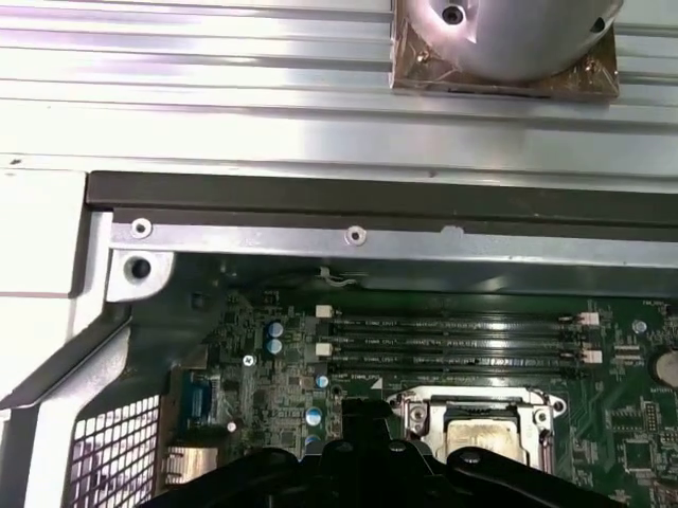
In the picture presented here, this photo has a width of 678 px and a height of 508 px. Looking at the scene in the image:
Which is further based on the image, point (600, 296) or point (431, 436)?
point (600, 296)

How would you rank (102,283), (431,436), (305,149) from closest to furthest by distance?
(102,283), (431,436), (305,149)

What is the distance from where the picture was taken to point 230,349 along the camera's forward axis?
238 mm

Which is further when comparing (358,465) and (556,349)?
(556,349)

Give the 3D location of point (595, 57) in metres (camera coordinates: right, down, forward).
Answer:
(0.183, -0.142, 0.293)

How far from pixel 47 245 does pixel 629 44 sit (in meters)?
0.385

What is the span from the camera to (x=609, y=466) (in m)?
0.233

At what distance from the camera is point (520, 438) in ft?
0.745

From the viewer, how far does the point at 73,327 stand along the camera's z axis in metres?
0.096

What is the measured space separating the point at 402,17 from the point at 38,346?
0.986ft

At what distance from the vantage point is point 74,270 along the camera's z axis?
0.095m

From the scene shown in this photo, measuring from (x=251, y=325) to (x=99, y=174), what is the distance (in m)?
0.153

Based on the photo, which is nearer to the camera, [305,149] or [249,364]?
[249,364]

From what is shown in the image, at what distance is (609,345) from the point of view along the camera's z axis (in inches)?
9.63

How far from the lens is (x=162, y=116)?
0.286 metres

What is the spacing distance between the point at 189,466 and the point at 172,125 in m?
0.213

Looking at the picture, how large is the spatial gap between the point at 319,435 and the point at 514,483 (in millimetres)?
150

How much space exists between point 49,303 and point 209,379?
150 millimetres

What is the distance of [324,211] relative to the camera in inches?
3.92

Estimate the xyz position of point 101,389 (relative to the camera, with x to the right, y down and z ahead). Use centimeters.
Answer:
(-6.0, 3.3, 10.6)

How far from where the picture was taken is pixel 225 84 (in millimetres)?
292

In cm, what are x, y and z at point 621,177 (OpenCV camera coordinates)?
(19.8, -5.7, 28.9)

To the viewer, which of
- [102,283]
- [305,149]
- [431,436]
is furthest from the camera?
[305,149]
